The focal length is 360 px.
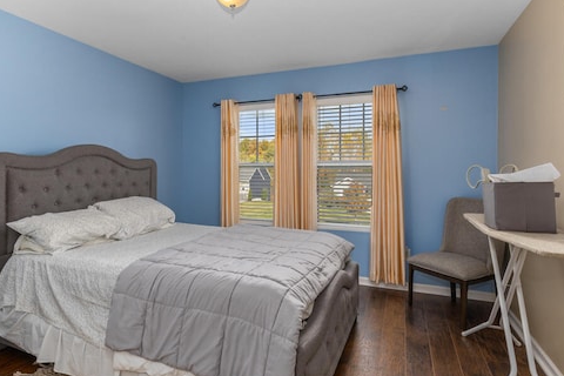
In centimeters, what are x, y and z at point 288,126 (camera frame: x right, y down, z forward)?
(6, -72, 415)

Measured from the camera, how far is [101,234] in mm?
2596

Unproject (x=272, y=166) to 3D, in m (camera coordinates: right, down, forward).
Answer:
(-0.14, -0.27, 4.44)

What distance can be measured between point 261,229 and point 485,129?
2.42 m

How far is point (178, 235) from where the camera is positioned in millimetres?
2982

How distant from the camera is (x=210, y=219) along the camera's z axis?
466cm

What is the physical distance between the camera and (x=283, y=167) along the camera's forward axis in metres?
4.18

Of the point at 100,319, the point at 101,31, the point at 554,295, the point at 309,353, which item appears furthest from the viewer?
the point at 101,31

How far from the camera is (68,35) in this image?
9.81 ft

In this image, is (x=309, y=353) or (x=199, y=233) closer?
(x=309, y=353)

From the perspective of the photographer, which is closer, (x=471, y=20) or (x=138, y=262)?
(x=138, y=262)

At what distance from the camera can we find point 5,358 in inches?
91.0

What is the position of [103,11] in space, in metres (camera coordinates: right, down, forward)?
(-1.35, -1.34, 2.54)

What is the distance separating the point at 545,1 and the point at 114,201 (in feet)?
11.7

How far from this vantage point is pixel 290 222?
414 cm

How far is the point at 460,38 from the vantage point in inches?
133

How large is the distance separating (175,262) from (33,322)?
104 cm

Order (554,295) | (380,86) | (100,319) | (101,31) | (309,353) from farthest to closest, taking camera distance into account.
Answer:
(380,86) → (101,31) → (554,295) → (100,319) → (309,353)

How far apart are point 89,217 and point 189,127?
91.9 inches

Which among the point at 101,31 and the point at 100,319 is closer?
the point at 100,319

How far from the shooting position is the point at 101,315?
1987 millimetres

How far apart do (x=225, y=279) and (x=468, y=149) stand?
2.98 meters

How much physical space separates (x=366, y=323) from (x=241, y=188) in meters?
2.22
